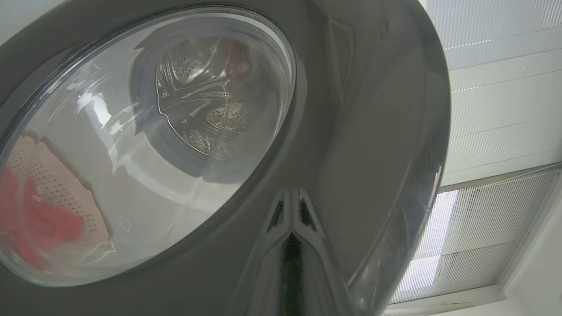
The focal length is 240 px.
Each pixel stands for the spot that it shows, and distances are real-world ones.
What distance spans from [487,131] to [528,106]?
0.256 m

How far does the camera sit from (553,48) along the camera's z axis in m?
1.103

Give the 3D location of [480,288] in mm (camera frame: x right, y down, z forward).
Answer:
(2137, 1409, 2399)

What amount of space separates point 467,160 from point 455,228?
72.1 cm

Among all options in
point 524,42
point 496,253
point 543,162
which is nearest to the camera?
point 524,42

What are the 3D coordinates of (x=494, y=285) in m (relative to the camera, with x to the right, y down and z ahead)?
(2.291, 1.370, 2.376)

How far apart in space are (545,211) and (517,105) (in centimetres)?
112.9

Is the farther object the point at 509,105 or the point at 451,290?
the point at 451,290

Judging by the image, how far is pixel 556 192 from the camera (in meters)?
1.617

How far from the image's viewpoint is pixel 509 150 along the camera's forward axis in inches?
57.87

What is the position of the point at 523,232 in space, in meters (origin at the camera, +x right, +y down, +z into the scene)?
(2.122, 0.658, 1.926)

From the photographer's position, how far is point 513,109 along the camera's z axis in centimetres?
130.8

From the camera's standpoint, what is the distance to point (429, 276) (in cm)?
230.2

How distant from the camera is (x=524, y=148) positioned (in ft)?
4.788

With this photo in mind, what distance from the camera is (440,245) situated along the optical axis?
2.024 m

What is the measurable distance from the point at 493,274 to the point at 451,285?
0.429 meters

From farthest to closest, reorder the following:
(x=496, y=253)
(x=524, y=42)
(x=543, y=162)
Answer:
(x=496, y=253) → (x=543, y=162) → (x=524, y=42)

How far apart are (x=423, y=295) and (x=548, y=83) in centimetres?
232.8

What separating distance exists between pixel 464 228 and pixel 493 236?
0.331 meters

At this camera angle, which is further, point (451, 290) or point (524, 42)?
point (451, 290)

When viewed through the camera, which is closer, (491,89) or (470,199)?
(491,89)

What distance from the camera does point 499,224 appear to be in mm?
1875

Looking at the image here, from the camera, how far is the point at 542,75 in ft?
3.895
